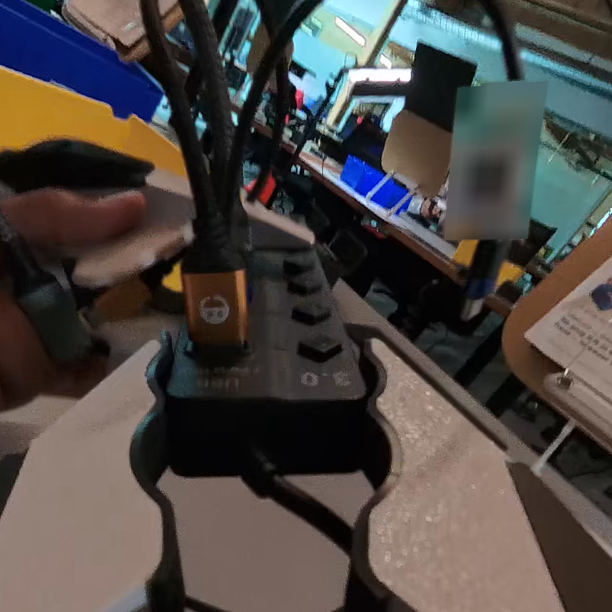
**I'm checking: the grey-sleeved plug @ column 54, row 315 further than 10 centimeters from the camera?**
Yes

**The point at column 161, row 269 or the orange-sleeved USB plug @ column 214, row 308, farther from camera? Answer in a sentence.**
Seen from the camera, of the point at column 161, row 269 and the orange-sleeved USB plug @ column 214, row 308 the further one is the point at column 161, row 269.

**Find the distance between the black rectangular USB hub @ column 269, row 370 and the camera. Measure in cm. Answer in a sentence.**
The black rectangular USB hub @ column 269, row 370 is at a depth of 11.7 centimeters.

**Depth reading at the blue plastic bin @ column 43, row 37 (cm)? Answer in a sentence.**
From the lens, the blue plastic bin @ column 43, row 37 is about 78.4 centimeters away.

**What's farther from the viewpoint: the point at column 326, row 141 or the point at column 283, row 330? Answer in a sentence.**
Comparing the point at column 326, row 141 with the point at column 283, row 330, the object at greater depth is the point at column 326, row 141.

